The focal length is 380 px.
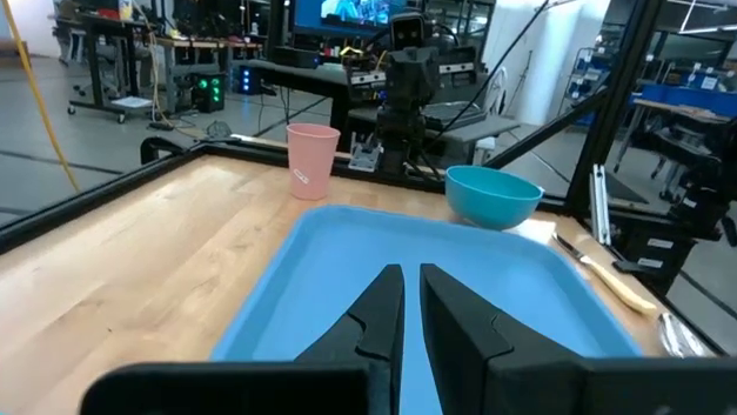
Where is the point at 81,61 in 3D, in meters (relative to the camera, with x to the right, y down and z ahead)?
(-3.630, -1.844, 4.812)

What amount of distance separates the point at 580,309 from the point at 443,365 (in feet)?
1.325

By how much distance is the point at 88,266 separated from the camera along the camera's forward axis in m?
0.374

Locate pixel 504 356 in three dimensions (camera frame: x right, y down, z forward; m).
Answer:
(0.021, 0.023, 0.057)

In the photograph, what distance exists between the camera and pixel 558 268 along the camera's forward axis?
1.574 feet

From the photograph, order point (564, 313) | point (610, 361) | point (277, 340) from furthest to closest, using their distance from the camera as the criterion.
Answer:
1. point (564, 313)
2. point (277, 340)
3. point (610, 361)

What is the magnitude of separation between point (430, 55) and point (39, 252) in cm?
50.7

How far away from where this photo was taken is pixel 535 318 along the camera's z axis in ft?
1.317

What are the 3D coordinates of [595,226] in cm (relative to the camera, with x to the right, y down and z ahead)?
(39.9, 3.3, 66.1)

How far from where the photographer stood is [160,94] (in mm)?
4558

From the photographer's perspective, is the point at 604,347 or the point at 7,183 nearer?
the point at 604,347

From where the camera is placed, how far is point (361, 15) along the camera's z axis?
126.3 centimetres

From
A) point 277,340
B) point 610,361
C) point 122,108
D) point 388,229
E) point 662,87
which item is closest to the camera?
point 610,361

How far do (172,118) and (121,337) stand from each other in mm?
4829

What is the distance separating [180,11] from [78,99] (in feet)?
5.148

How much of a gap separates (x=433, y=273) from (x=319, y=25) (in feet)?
4.191

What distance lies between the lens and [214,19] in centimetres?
472.2

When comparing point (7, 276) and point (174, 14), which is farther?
point (174, 14)

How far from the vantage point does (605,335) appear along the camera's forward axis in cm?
36.9

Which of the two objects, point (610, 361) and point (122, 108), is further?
point (122, 108)

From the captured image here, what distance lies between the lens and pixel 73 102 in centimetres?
431.3

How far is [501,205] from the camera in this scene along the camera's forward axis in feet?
1.772

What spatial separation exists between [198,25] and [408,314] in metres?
5.303
